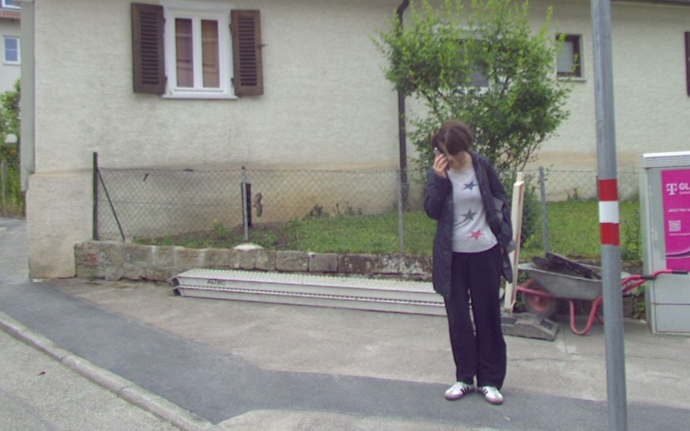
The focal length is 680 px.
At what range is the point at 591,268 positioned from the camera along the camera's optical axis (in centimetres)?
593

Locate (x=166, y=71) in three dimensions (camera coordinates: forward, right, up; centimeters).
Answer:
(854, -228, 179)

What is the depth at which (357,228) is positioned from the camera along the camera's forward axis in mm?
8312

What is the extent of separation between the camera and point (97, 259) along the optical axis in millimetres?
7993

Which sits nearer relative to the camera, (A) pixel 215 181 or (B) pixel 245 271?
(B) pixel 245 271

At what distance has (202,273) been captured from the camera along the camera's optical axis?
23.7 feet

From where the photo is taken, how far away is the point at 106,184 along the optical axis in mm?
8197

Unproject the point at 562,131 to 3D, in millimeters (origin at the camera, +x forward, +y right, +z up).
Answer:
(7281, 2315, 878)

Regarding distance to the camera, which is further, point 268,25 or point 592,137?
point 592,137

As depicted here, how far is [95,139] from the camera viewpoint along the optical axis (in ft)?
27.2

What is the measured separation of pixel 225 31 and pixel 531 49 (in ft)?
13.2

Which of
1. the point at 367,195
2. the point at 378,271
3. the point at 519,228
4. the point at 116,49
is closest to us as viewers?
the point at 519,228

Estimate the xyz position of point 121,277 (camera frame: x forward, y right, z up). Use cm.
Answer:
(788, -260, -70)

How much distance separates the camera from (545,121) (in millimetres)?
7342

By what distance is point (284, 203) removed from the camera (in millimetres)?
9104

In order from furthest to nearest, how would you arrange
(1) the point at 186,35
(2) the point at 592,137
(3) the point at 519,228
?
(2) the point at 592,137 → (1) the point at 186,35 → (3) the point at 519,228

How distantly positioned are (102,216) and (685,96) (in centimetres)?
993

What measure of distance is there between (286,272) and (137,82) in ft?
10.6

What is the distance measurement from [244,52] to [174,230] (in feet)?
8.03

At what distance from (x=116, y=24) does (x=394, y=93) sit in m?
3.92

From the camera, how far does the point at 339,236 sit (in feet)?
25.2

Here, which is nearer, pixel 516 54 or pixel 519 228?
pixel 519 228

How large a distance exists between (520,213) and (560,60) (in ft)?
12.3
